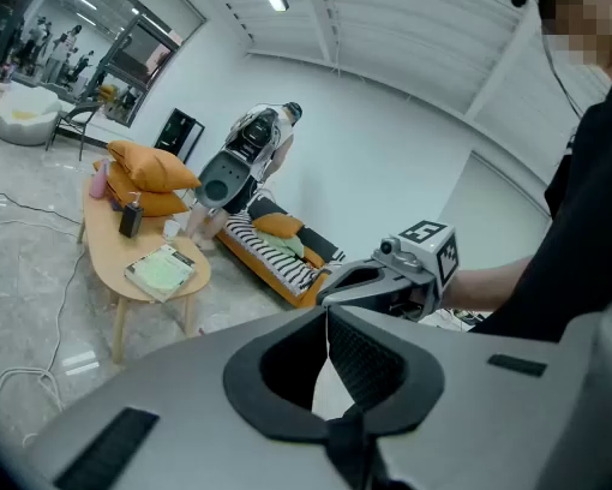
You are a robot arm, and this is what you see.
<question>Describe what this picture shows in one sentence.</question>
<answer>A wide-angle view over a gripper shows a bright room with a wooden table, a striped sofa with cushions, and people handling gripper devices.</answer>
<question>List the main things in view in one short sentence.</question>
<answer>There are orange cushions, a wooden table, a pump bottle, a book, a sofa, a chair, people and grippers.</answer>
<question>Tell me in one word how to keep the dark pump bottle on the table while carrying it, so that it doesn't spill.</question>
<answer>Upright</answer>
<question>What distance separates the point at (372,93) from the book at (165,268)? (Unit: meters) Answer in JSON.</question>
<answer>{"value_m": 2.60}</answer>
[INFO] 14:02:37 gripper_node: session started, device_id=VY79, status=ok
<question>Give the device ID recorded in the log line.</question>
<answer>The device ID is VY79.</answer>
